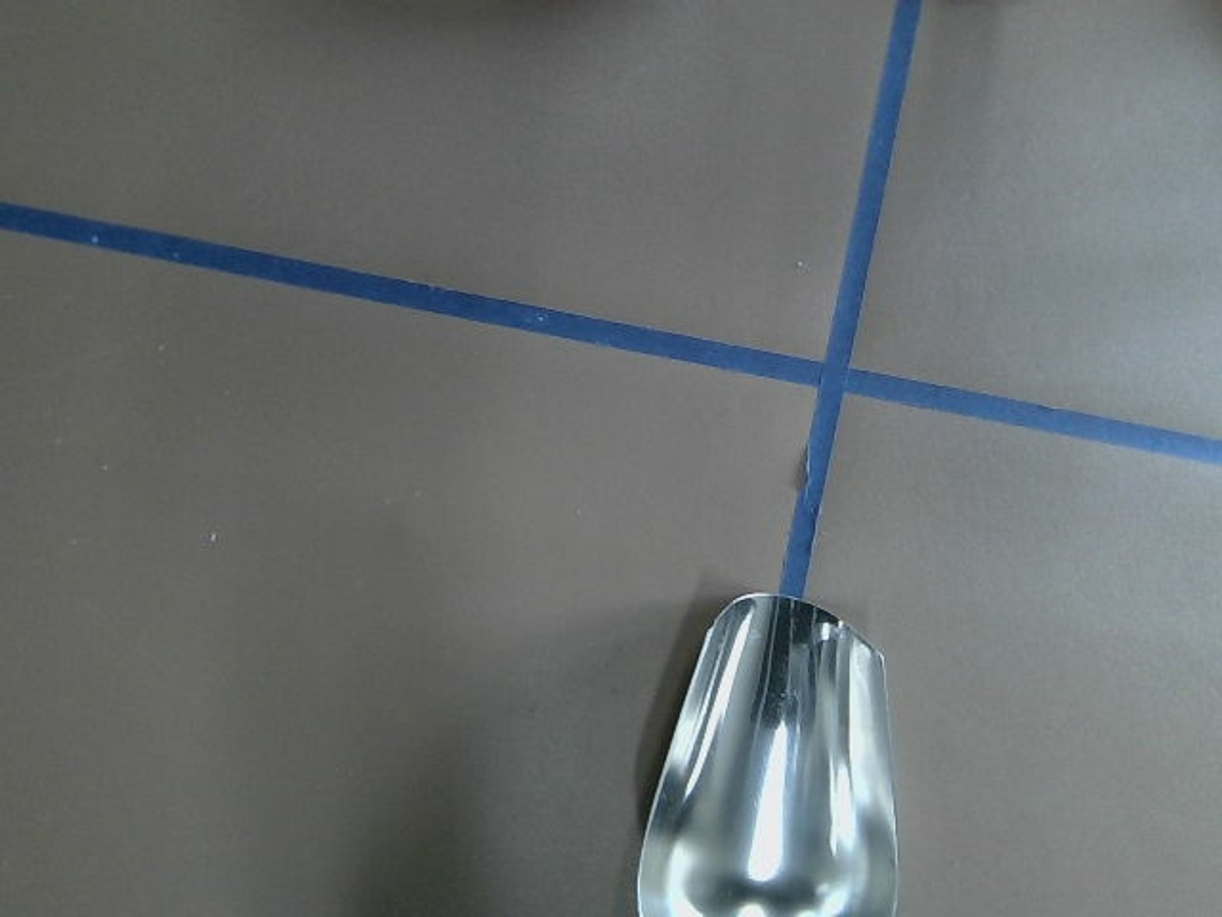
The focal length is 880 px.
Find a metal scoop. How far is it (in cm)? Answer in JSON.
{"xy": [774, 810], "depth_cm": 33.0}
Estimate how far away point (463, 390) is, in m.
0.343
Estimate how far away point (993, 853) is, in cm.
36.4
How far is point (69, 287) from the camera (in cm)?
33.1
